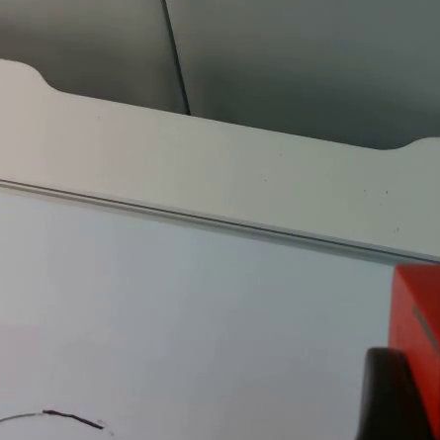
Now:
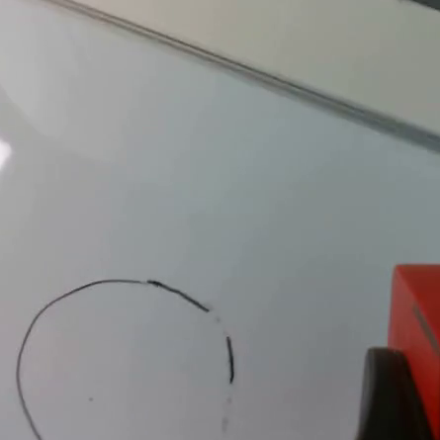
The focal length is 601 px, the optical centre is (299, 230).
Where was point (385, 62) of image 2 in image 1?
[244, 181]
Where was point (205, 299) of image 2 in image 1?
[99, 417]
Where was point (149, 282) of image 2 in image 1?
[44, 412]
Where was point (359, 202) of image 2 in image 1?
[235, 302]
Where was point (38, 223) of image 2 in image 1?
out of view
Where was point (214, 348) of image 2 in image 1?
out of view
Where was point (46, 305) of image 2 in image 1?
out of view
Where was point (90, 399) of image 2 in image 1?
out of view
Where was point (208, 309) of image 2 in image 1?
[101, 427]
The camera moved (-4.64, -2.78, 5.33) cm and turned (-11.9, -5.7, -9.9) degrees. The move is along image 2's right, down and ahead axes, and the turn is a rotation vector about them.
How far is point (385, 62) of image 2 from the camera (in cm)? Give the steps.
Same point in image 1: (244, 181)
Lens distortion: small
With the camera's turn undone = (244, 181) rotated by (11.9, 5.7, 9.9) degrees = (324, 48)
Disparity in x = 324 − 385 = -61 px
Pixels from centre = 324 − 299 = 25 px
Depth = (focal length × move right − pixels from centre × move ahead) / disparity = (601 × (-4.64) − 25 × 5.33) / (-61) = (-2788.64 − 133.25) / (-61) = -2921.89 / (-61) = 47.9 cm
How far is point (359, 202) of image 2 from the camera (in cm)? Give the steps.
Same point in image 1: (235, 302)
Lens distortion: small
With the camera's turn undone = (235, 302) rotated by (11.9, 5.7, 9.9) degrees = (294, 170)
Disparity in x = 294 − 359 = -65 px
Pixels from centre = 294 − 299 = -5 px
Depth = (focal length × move right − pixels from centre × move ahead) / disparity = (601 × (-4.64) − (-5) × 5.33) / (-65) = (-2788.64 − (-26.65)) / (-65) = -2761.99 / (-65) = 42.5 cm
